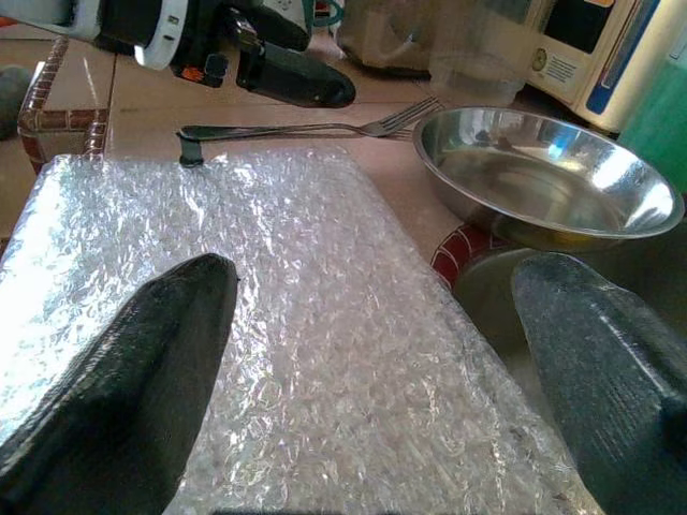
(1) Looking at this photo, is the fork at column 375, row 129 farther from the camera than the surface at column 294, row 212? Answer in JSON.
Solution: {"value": true}
